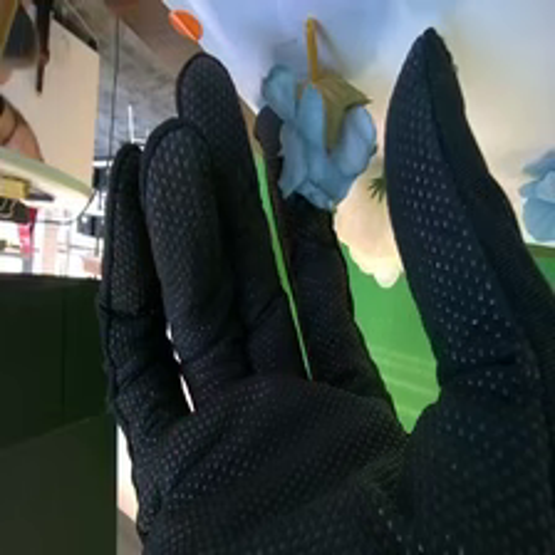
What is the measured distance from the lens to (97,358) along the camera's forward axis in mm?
535

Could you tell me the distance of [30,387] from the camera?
448 mm

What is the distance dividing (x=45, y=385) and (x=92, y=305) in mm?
102

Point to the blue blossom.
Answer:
(310, 142)

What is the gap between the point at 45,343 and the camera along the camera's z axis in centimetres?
46.5

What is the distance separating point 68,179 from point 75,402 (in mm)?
231

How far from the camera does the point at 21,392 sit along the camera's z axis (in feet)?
1.435

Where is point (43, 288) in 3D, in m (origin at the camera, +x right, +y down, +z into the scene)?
(-0.393, 0.012, 0.460)

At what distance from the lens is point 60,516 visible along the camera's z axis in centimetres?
49.0

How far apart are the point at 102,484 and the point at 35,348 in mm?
200

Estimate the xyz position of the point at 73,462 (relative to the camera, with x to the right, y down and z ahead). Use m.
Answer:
(-0.375, 0.190, 0.503)

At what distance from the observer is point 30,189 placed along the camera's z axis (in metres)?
0.415

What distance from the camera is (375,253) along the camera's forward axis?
0.177m

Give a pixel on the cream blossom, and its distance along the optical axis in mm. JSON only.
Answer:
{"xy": [365, 229], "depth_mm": 179}

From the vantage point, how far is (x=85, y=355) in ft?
1.695
